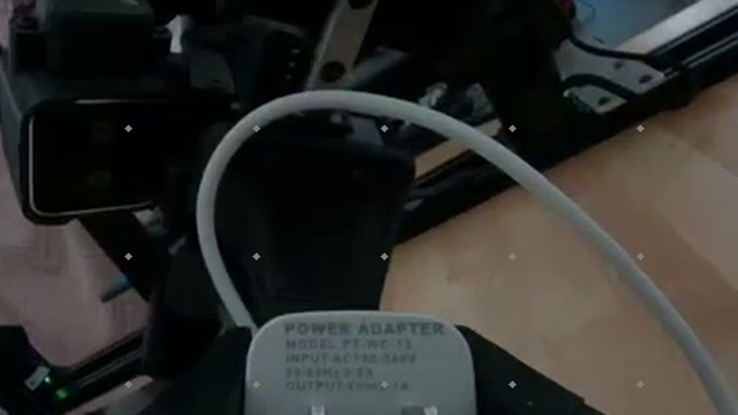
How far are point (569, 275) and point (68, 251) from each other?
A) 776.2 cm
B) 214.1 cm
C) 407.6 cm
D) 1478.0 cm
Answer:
B) 214.1 cm
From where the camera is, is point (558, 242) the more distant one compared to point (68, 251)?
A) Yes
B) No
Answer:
B) No
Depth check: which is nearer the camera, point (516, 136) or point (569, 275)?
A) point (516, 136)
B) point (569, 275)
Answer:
B) point (569, 275)
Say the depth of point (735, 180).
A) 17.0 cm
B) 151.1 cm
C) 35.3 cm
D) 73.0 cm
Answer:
C) 35.3 cm
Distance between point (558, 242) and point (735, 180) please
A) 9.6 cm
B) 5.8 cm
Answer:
A) 9.6 cm
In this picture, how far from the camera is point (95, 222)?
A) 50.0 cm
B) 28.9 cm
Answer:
A) 50.0 cm
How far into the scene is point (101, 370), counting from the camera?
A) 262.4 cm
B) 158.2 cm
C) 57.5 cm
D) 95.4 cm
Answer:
C) 57.5 cm
